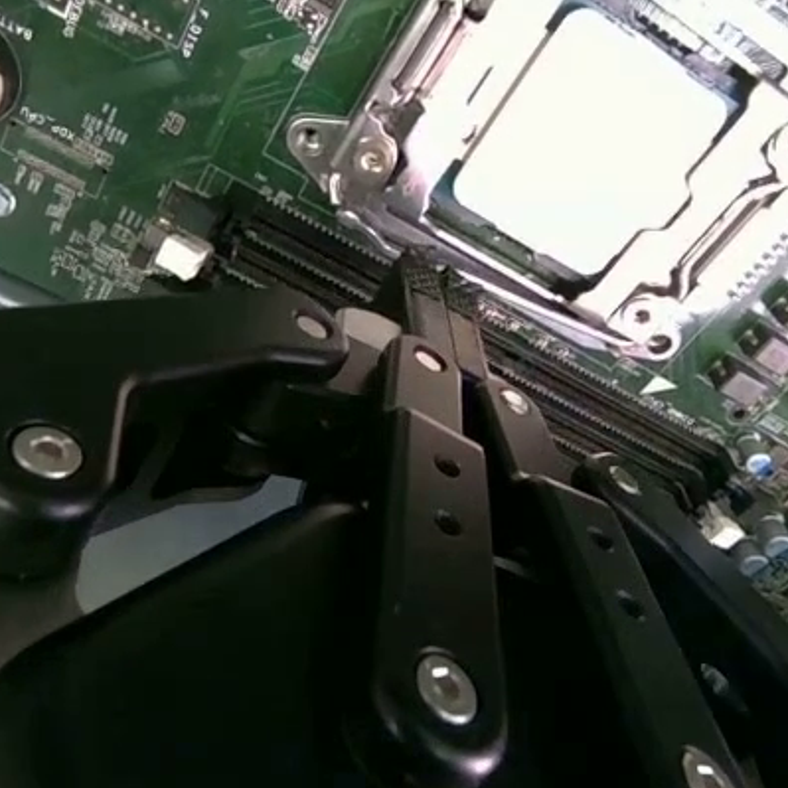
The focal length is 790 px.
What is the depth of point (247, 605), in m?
0.071
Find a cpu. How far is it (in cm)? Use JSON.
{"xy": [587, 149], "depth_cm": 15.2}
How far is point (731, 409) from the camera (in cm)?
19.5
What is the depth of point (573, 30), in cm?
14.0
